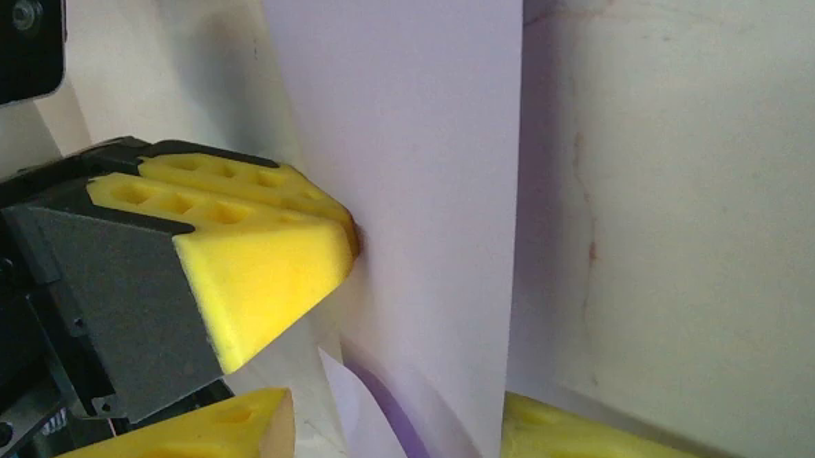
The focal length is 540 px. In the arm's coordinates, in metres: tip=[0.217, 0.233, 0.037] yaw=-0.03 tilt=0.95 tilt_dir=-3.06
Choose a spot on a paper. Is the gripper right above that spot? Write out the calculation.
Paper: pixel (397, 44)
Going straight down, the gripper lands at: (498, 346)
Gap right in the image: about -0.034 m
Gap up in the image: about 0.053 m
Image right, in the arm's axes = (cos(yaw), sin(yaw)) = (cos(-0.03), sin(-0.03)) = (1.000, -0.030)
Image up, in the arm's axes = (-sin(yaw), cos(yaw)) = (0.030, 1.000)
Move = gap right * image right + gap up * image up = -0.034 * (1.000, -0.030) + 0.053 * (0.030, 1.000) = (-0.032, 0.054) m
Target = tip + move = (0.217, 0.233) + (-0.032, 0.054) = (0.185, 0.287) m
Length of the move = sqrt((-0.032)^2 + 0.054^2) = 0.063 m
Lined up (within 0.02 m)? 0.063 >= 0.02, so no
